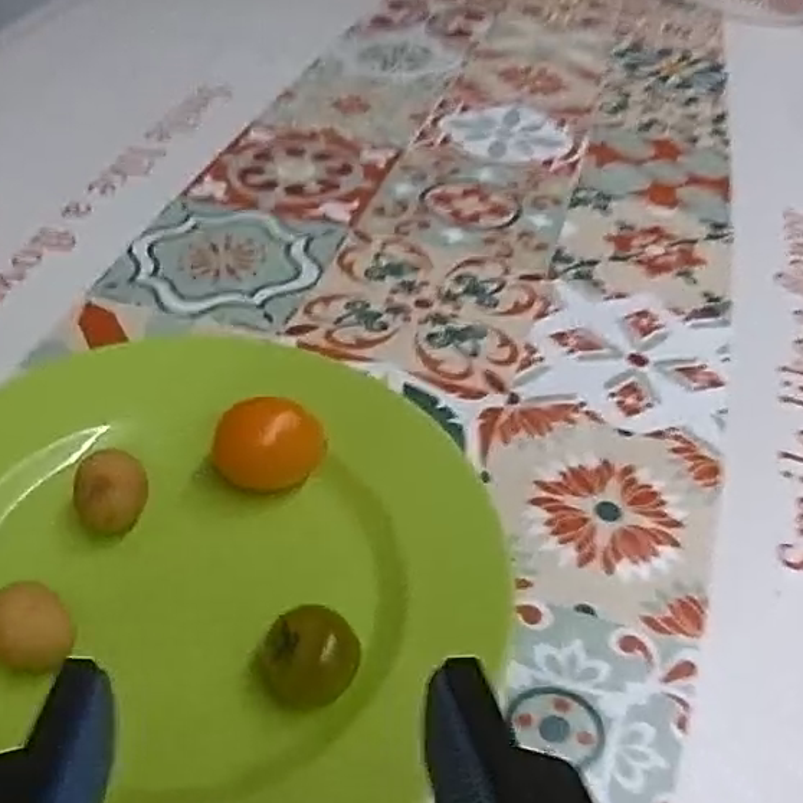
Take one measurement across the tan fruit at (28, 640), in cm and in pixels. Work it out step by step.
True size ≈ 2.8 cm
Edge pixels: (28, 582), (28, 674)
Apparent size = 674 − 582 = 92 px
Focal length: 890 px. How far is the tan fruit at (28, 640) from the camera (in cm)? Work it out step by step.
Depth = focal length × true size / apparent size = 890 × 2.8 / 92 = 27.1 cm
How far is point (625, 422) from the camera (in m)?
0.336
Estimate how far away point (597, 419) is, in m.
0.338
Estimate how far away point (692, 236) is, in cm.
42.6
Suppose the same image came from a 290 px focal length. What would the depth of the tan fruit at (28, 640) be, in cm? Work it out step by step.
Depth = focal length × true size / apparent size = 290 × 2.8 / 92 = 8.8 cm
